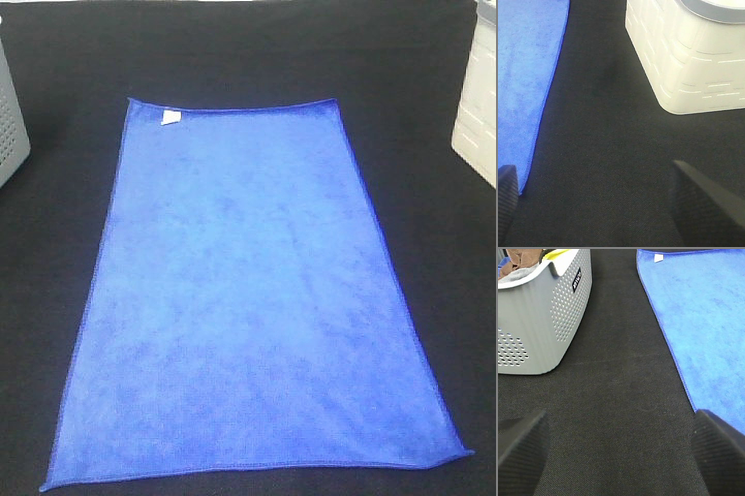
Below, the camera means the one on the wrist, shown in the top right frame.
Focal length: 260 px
The gripper must shift which way to line up with the bin at [693, 51], left or right? Answer: Right, as far as I can tell.
In the camera's picture, would you move the gripper up or down to point at the bin at [693, 51]? Answer: The gripper should go up.
Along the gripper's pointing direction, how far is the fingertip plane from the bin at [693, 51] in centimeters? Answer: Looks like 24.5 centimeters.
